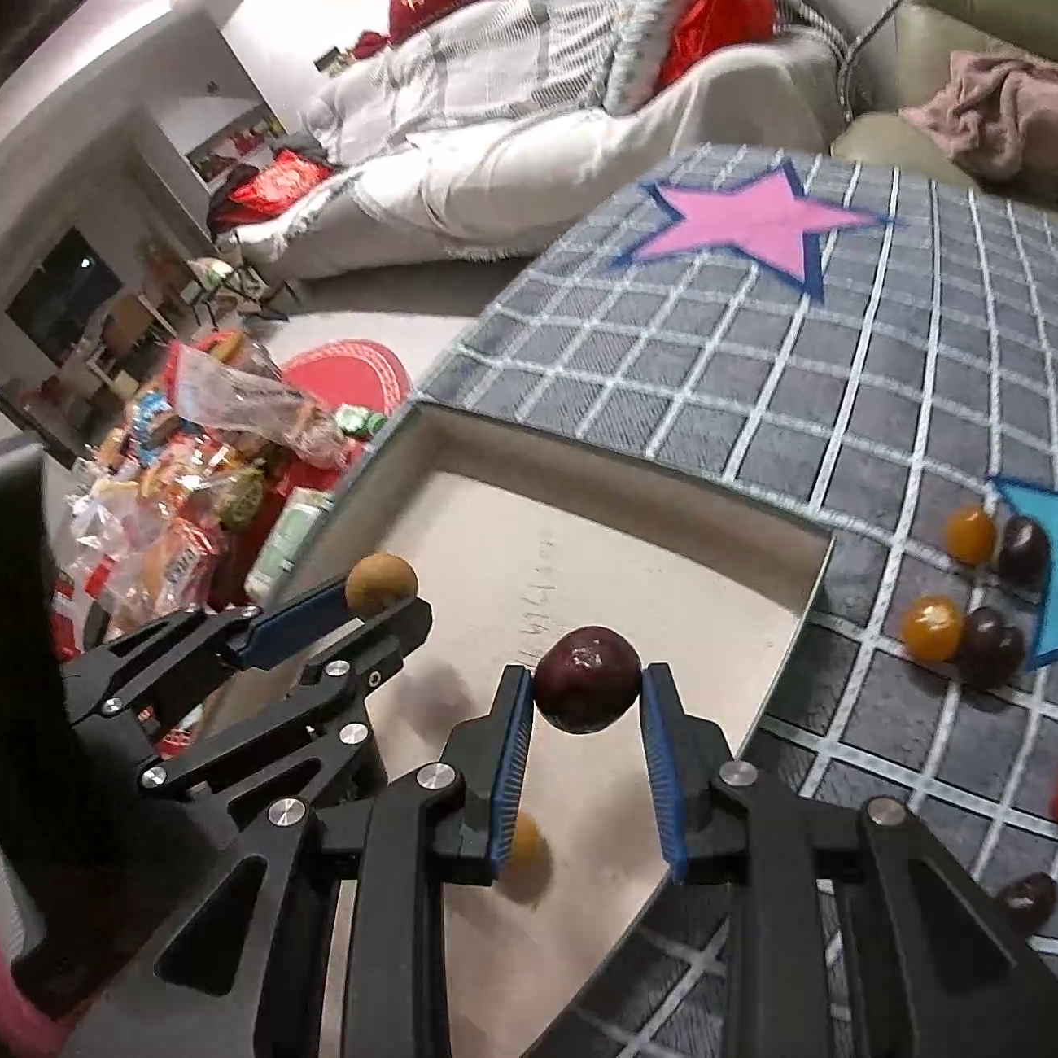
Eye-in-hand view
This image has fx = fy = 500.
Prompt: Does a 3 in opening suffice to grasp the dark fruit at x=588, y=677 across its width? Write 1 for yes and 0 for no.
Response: 1

